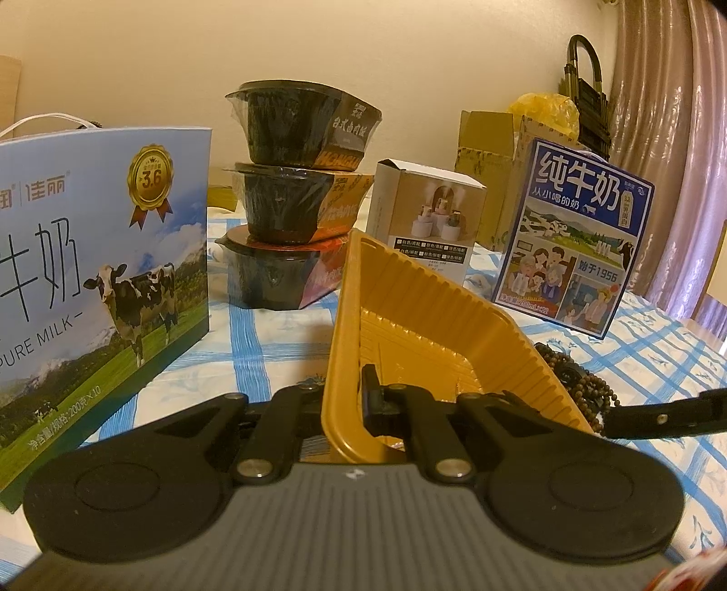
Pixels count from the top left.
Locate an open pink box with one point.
I can't find the open pink box in this picture.
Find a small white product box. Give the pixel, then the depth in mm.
(427, 213), 436 millimeters
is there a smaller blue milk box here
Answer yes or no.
Yes.
